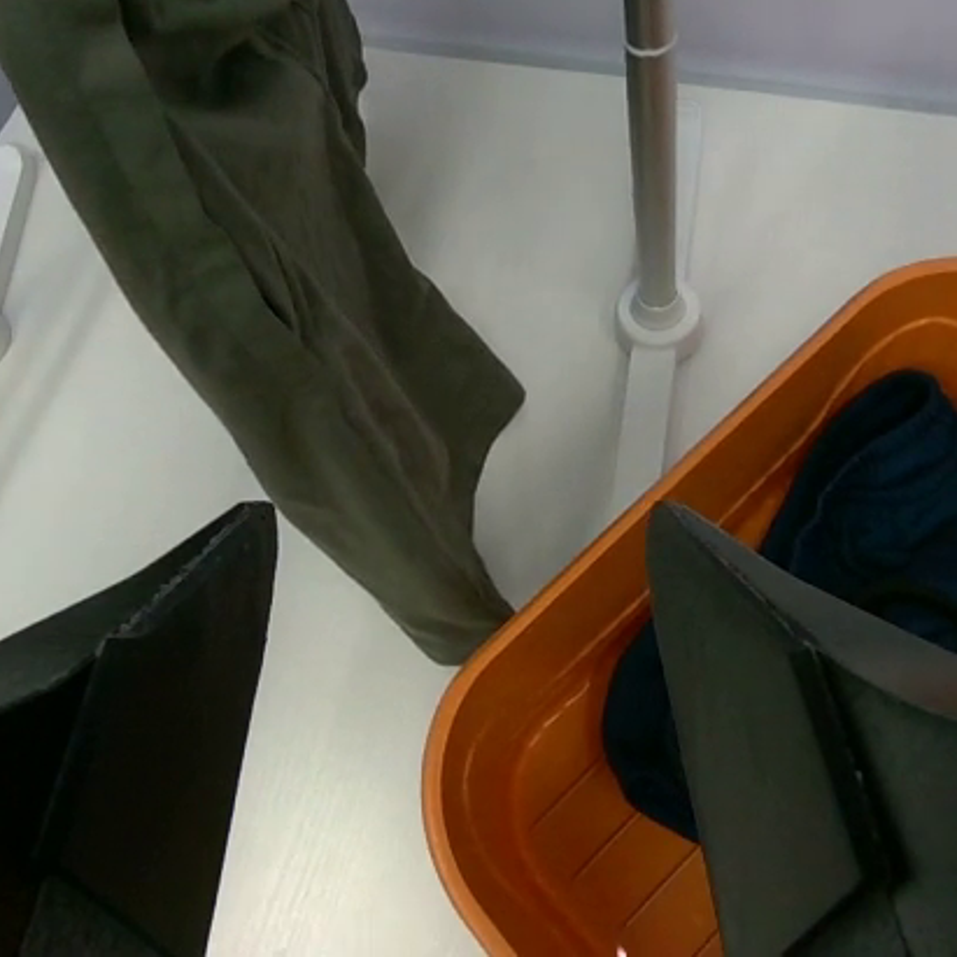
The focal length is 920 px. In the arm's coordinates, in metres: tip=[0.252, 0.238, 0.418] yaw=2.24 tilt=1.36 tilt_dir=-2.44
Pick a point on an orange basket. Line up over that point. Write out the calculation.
Orange basket: at (555, 869)
Spot straight below the gripper: (591, 777)
Error right in the image ≈ -0.021 m
Error up in the image ≈ -0.044 m
Image right, in the arm's axes = (cos(yaw), sin(yaw)) = (cos(2.24), sin(2.24)) = (-0.620, 0.784)
Image up, in the arm's axes = (-sin(yaw), cos(yaw)) = (-0.784, -0.620)
Move = error right × image right + error up × image up = -0.021 × (-0.620, 0.784) + (-0.044) × (-0.784, -0.620) = (0.048, 0.011) m
Target = tip + move = (0.252, 0.238) + (0.048, 0.011) = (0.300, 0.249) m
Length of the move = √(0.048² + 0.011²) = 0.049 m
Lined up before moving (within 0.02 m)? 0.049 ≥ 0.02, so no
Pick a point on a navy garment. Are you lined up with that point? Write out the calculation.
Navy garment: at (906, 520)
Spot straight below the gripper: (591, 777)
Error right in the image ≈ 0.166 m
Error up in the image ≈ 0.107 m
Image right, in the arm's axes = (cos(yaw), sin(yaw)) = (cos(2.24), sin(2.24)) = (-0.620, 0.784)
Image up, in the arm's axes = (-sin(yaw), cos(yaw)) = (-0.784, -0.620)
Move = error right × image right + error up × image up = 0.166 × (-0.620, 0.784) + 0.107 × (-0.784, -0.620) = (-0.187, 0.064) m
Target = tip + move = (0.252, 0.238) + (-0.187, 0.064) = (0.065, 0.302) m
Length of the move = √((-0.187)² + 0.064²) = 0.198 m
Lined up (within 0.02 m)? 0.198 ≥ 0.02, so no
